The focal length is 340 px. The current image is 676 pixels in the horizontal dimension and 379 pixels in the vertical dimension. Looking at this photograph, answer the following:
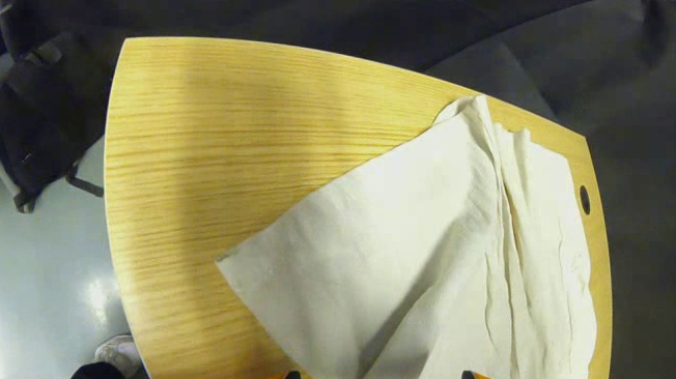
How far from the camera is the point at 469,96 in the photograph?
293 millimetres

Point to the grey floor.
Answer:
(0, 315)

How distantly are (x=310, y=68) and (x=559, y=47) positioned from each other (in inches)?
22.65

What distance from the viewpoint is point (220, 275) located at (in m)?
0.15

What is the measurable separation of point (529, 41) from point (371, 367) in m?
0.68

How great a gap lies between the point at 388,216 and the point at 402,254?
1.15 inches

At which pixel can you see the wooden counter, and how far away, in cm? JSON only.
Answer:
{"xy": [188, 172], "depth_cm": 15.9}

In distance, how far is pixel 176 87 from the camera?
0.16 meters

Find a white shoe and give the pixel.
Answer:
[119,356]

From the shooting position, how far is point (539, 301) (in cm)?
27.9

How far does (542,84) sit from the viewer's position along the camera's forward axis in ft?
1.86

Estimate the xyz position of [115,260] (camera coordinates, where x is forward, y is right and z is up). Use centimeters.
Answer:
(12.8, -10.7, -3.2)

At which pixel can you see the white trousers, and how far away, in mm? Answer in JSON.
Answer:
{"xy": [435, 273], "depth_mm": 215}

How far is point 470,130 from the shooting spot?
0.900 ft

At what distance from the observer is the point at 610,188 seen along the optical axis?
52.0cm

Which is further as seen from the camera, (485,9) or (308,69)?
(485,9)

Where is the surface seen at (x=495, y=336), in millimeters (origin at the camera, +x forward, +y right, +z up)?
(233, 133, -140)

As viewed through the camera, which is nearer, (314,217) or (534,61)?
(314,217)

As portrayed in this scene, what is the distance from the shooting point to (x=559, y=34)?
0.47 m

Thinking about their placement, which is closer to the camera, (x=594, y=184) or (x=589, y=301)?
(x=589, y=301)

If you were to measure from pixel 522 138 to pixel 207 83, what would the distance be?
0.32 meters
